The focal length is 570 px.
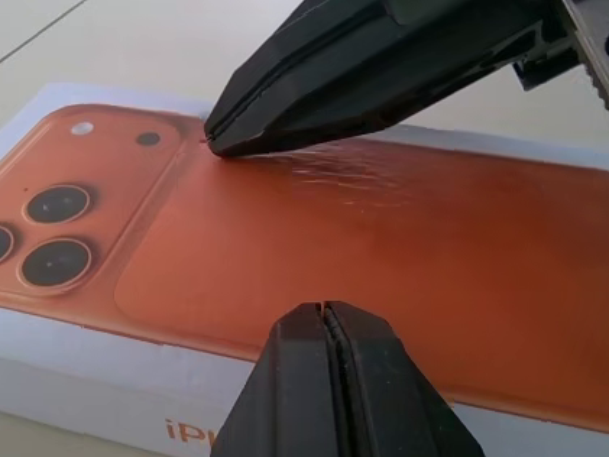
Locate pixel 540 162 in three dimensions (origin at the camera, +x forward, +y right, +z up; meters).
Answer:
(0.145, 0.058, 0.016)

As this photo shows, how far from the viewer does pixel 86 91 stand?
0.575 ft

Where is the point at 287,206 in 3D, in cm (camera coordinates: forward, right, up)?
(13.6, -0.4, 0.5)

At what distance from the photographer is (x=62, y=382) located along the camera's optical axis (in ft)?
0.34

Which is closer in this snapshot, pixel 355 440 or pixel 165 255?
pixel 355 440

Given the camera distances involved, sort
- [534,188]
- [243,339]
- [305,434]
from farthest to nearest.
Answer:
[534,188]
[243,339]
[305,434]

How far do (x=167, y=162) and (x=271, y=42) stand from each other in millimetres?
42

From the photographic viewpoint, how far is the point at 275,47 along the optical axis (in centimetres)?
13.0

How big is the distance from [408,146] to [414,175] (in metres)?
0.01

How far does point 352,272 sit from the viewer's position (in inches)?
4.70

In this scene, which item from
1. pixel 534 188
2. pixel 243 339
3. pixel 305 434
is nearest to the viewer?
pixel 305 434

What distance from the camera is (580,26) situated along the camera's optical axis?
0.341ft

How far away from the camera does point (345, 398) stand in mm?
68

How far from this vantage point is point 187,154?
0.15 m

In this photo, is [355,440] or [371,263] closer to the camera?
[355,440]

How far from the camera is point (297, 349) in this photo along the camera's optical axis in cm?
7.3

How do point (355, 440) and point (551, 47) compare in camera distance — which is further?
point (551, 47)

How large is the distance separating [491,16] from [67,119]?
4.60 inches

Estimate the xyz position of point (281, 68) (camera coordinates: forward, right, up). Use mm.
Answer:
(129, -5, 35)

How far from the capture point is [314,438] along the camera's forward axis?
61mm

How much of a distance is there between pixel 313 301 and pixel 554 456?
4.9cm

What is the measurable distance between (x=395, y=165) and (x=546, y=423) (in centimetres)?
7.2

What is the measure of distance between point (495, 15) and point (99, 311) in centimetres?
9.5
